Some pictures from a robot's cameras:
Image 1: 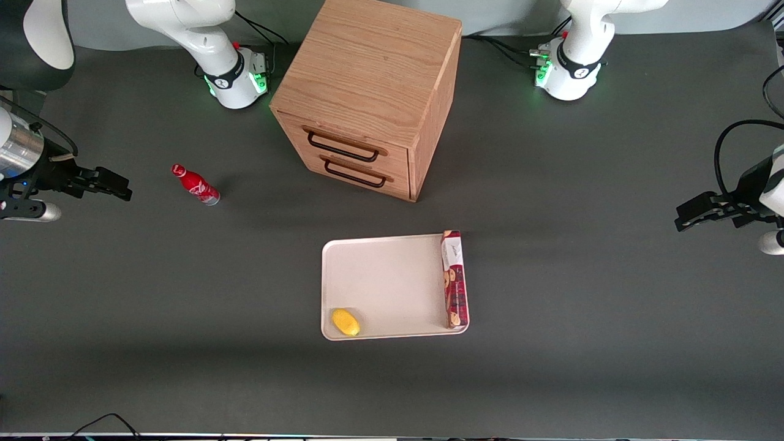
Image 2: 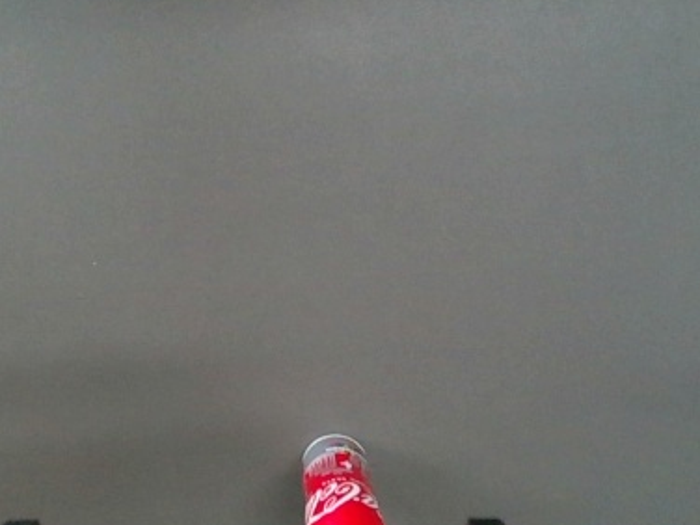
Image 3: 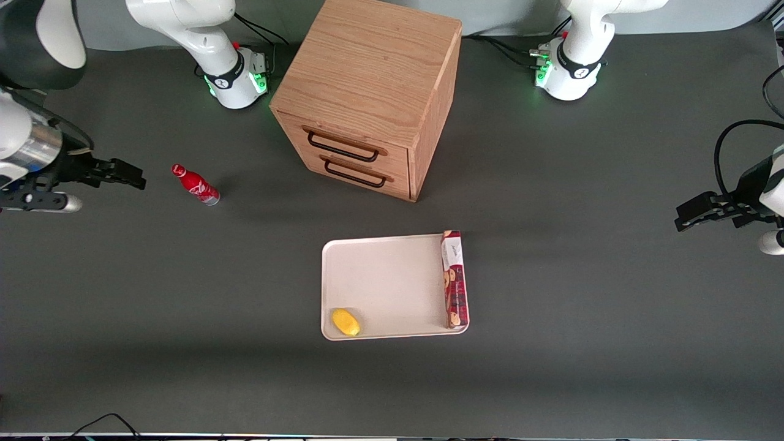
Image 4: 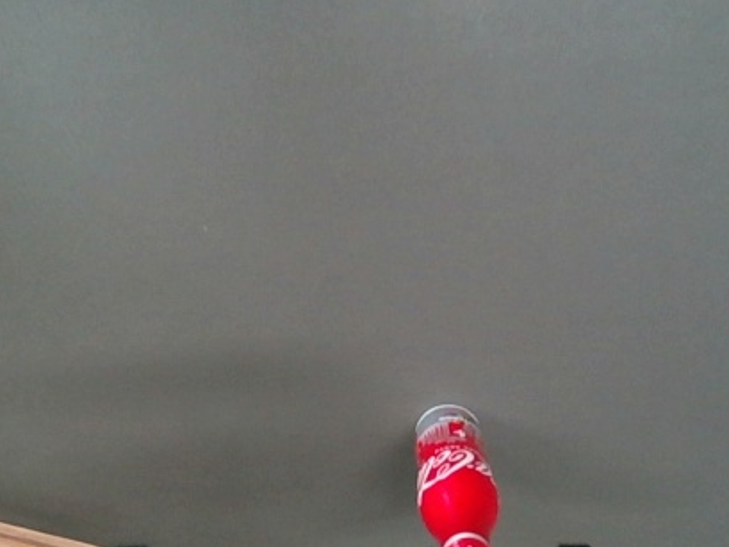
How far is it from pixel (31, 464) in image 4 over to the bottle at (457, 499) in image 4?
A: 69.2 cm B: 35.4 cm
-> B: 35.4 cm
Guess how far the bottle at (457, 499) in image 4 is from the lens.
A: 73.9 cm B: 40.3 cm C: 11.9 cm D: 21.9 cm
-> B: 40.3 cm
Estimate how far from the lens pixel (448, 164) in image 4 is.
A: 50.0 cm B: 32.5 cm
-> A: 50.0 cm
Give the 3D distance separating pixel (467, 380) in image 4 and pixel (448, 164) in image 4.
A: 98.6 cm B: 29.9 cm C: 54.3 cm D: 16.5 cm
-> D: 16.5 cm
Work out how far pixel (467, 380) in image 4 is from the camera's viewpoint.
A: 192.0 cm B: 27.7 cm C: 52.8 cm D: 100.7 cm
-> C: 52.8 cm
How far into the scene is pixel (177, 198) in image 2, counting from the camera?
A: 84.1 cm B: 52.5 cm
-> B: 52.5 cm
